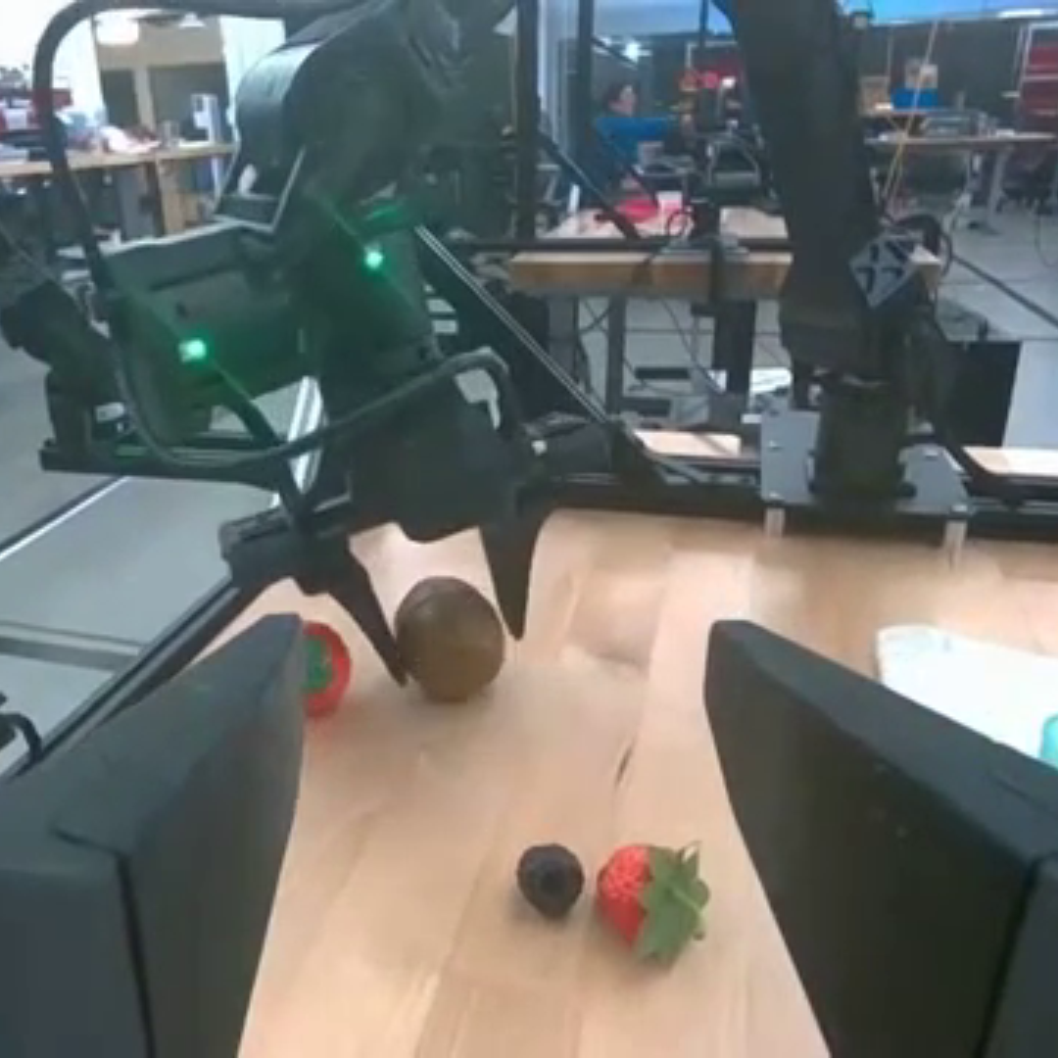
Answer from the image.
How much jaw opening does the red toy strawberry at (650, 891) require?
3.5 cm

